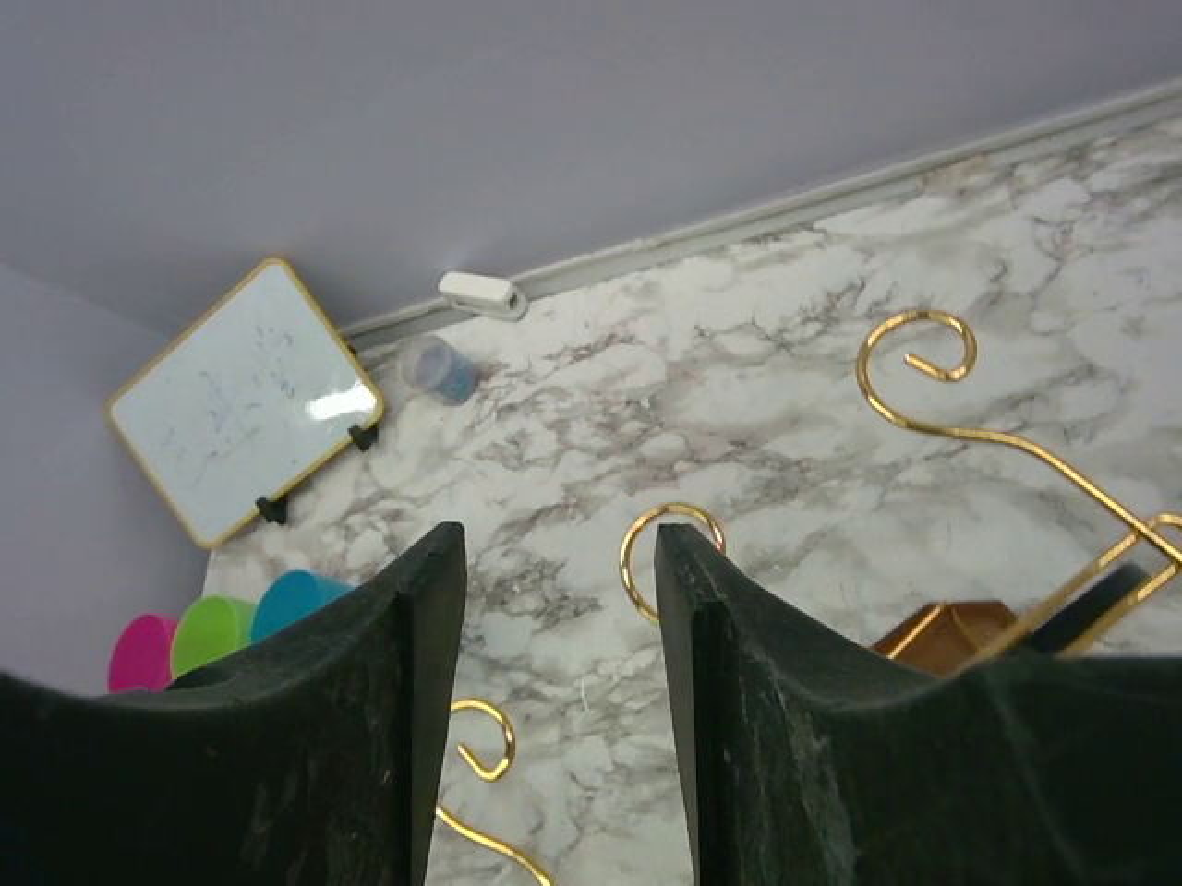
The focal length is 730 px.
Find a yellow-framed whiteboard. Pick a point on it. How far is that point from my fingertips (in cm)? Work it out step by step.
Where the fingertips would meet: pixel (561, 535), depth ≈ 14.9 cm
Yellow-framed whiteboard: pixel (255, 395), depth ≈ 80.9 cm
Ahead = object depth - fingertip depth = 80.9 - 14.9 = 66.0 cm
Right of the fingertips ≈ -37.2 cm
Down from the fingertips ≈ -7.5 cm
Distance = √(ahead² + right² + down²) = √(66.0² + (-37.2)² + (-7.5)²) = 76.1 cm
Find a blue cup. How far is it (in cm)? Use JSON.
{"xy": [298, 591], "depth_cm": 57.2}
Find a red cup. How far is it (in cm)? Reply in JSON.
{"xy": [141, 650], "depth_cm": 65.8}
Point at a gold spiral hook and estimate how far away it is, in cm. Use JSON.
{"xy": [490, 774], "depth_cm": 60.2}
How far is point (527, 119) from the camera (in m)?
0.59
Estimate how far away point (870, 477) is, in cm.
54.5
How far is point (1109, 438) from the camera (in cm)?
47.9
